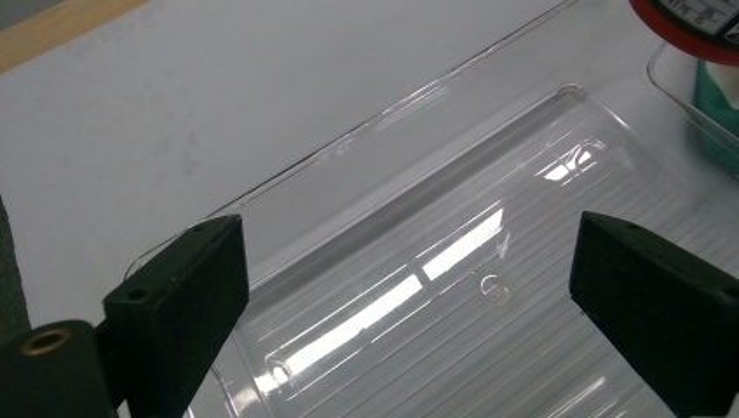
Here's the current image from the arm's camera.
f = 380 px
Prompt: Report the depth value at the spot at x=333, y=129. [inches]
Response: 10 inches

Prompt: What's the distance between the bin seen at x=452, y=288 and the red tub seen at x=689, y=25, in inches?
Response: 6 inches

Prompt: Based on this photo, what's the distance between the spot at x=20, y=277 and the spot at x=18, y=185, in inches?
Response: 3 inches

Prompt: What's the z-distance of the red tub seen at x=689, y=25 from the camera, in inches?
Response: 4 inches

